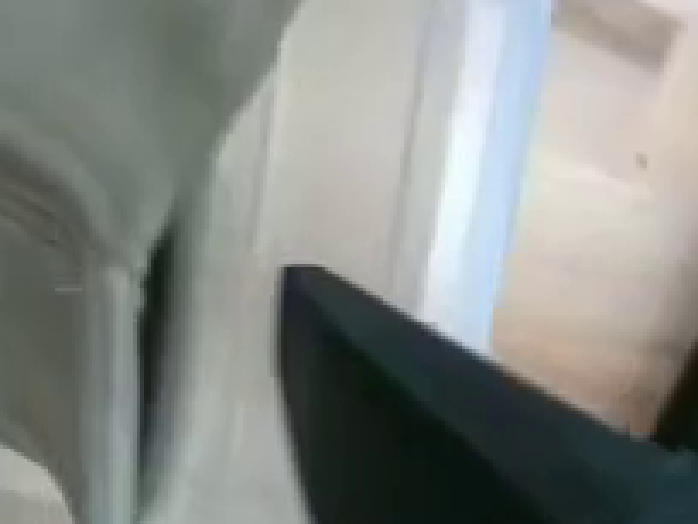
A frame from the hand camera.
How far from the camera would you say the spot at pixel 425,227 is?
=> 311 millimetres
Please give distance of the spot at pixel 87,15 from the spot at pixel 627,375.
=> 210 millimetres
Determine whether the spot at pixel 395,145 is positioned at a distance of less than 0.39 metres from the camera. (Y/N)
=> Y
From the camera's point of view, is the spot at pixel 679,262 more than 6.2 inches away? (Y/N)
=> Y
